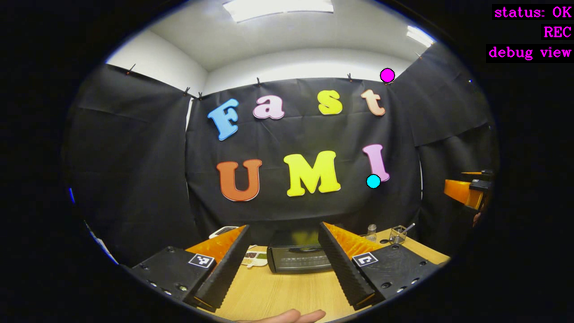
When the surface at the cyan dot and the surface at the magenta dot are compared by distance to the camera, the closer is the surface at the cyan dot.
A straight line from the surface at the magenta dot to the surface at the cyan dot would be 1311 mm long.
